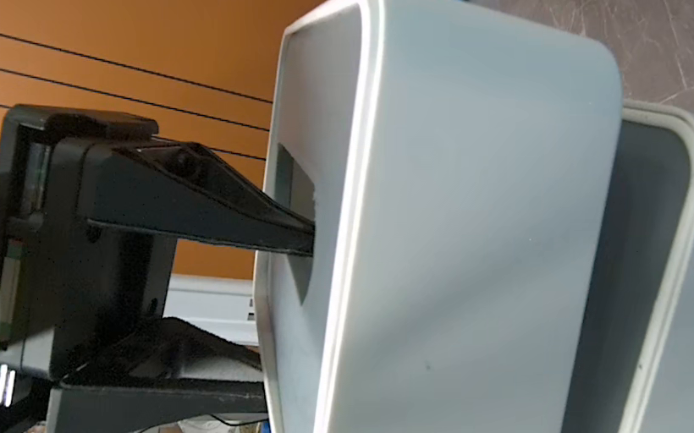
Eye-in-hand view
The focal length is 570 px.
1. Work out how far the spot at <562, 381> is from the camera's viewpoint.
5.0 inches.
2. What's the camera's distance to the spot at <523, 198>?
4.5 inches.
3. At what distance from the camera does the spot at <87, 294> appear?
8.3 inches.
